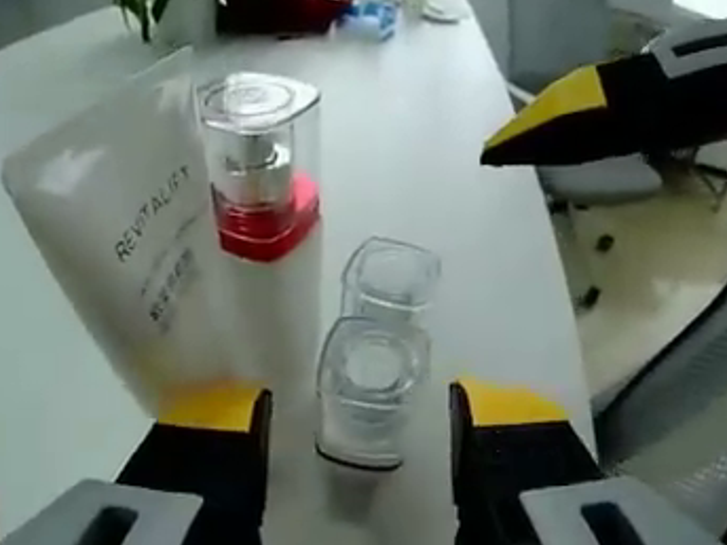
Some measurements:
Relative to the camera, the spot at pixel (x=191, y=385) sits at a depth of 4.5 in.
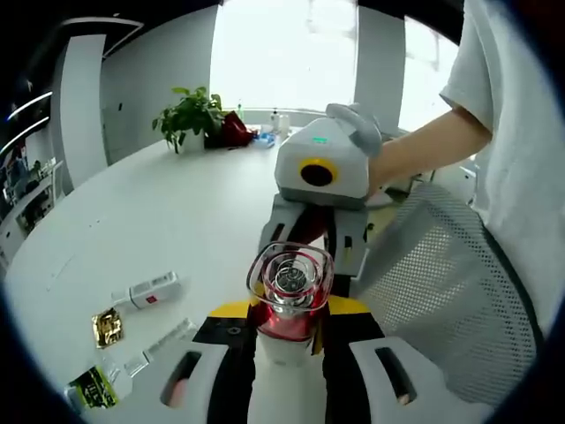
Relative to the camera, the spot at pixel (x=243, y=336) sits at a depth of 2.7 in.
